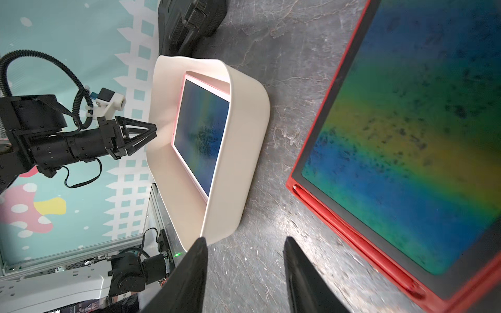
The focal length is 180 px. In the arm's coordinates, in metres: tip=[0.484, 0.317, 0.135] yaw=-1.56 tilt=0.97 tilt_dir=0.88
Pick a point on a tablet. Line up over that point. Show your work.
Tablet: at (399, 163)
Where the gripper would land: (335, 216)
Offset right in the image ≈ 0.052 m
Offset up in the image ≈ 0.046 m
Image right, in the arm's axes = (cos(yaw), sin(yaw)) = (cos(-1.56), sin(-1.56)) = (0.011, -1.000)
Image up, in the arm's axes = (-sin(yaw), cos(yaw)) = (1.000, 0.011)
Move = offset right · image right + offset up · image up = 0.052 · (0.011, -1.000) + 0.046 · (1.000, 0.011) = (0.047, -0.051) m
Goal = tip + move = (0.484, 0.317) + (0.047, -0.051) = (0.531, 0.266) m
Distance to move = √(0.047² + (-0.051)²) = 0.069 m
Lined up already (within 0.02 m)? 0.069 ≥ 0.02, so no
